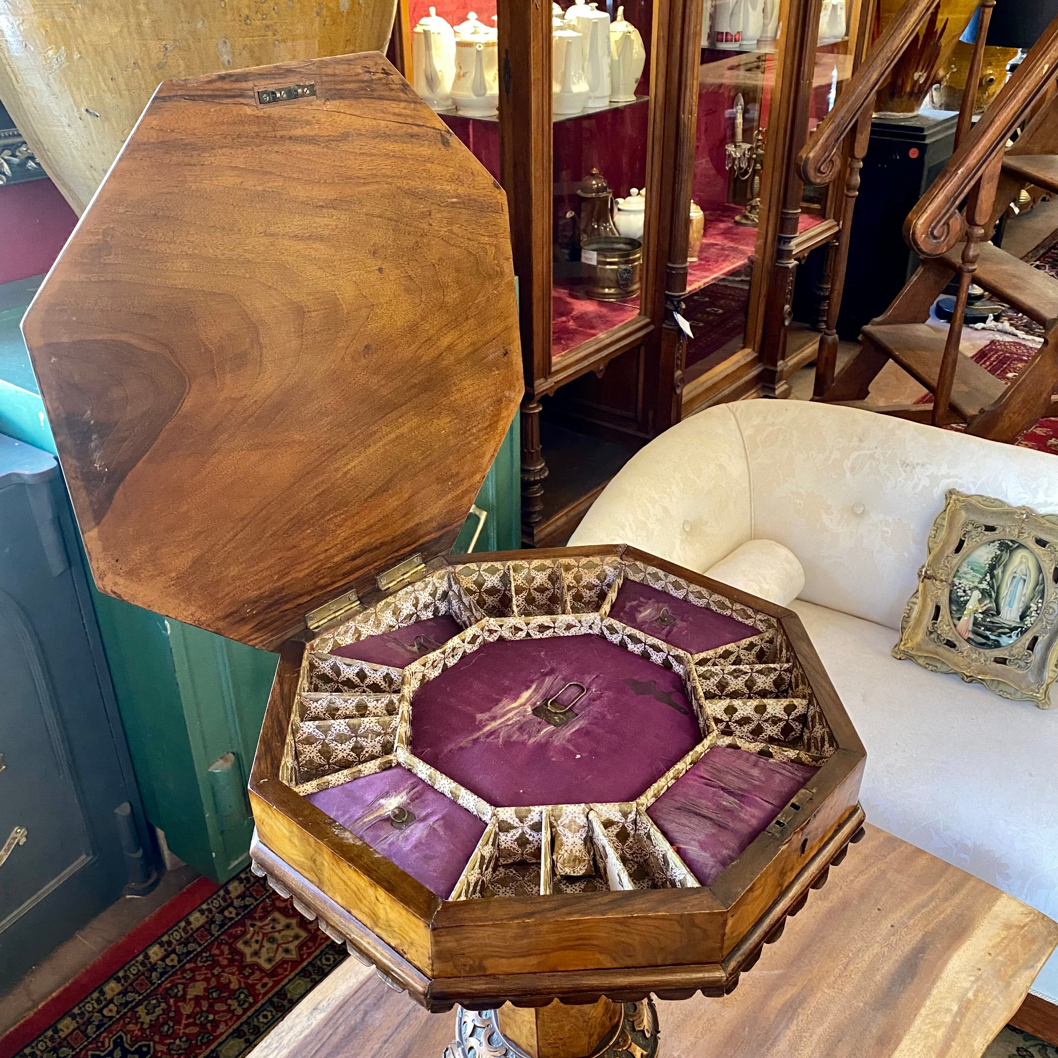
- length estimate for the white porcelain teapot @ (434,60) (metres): 0.19
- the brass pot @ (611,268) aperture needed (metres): 0.12
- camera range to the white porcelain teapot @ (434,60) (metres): 2.89
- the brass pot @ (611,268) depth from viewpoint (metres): 3.32
